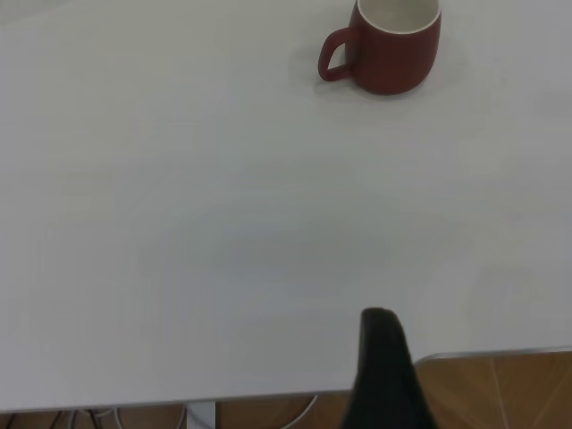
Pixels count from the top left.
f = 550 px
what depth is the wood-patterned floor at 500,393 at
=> 126.5 centimeters
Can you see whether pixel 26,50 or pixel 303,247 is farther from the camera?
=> Pixel 26,50
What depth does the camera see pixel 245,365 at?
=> 45.9 centimeters
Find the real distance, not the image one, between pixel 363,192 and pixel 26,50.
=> 40.9 centimeters
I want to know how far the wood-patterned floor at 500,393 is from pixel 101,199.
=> 107.1 centimeters
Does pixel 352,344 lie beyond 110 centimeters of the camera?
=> No
